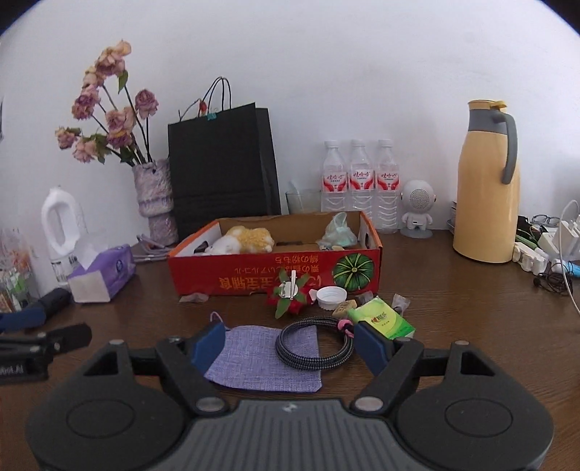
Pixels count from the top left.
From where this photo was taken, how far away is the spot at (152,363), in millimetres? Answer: 82 millimetres
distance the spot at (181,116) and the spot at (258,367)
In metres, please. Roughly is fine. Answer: 0.65 metres
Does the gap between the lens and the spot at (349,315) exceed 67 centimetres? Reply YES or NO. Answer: NO
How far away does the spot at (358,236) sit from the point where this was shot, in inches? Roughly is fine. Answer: 22 inches
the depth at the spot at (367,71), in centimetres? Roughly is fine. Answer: 51 centimetres
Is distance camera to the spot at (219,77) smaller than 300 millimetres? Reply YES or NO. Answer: NO
